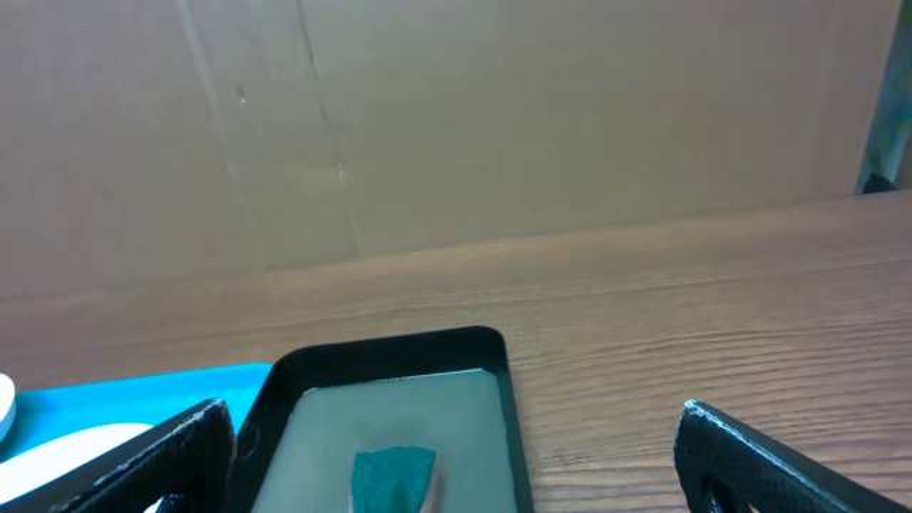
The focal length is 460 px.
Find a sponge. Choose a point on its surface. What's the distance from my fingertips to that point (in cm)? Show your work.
Where the fingertips would meet: at (450, 424), depth ≈ 9.5 cm
Sponge: at (392, 478), depth ≈ 26.6 cm
Ahead = object depth − fingertip depth = 26.6 − 9.5 = 17.1 cm
Right of the fingertips ≈ -3.4 cm
Down from the fingertips ≈ 9.4 cm
Total distance = √(ahead² + right² + down²) = √(17.1² + (-3.4)² + 9.4²) = 19.8 cm
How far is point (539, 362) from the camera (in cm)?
39.1
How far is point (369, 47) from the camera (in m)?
0.55
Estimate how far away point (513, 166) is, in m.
0.60
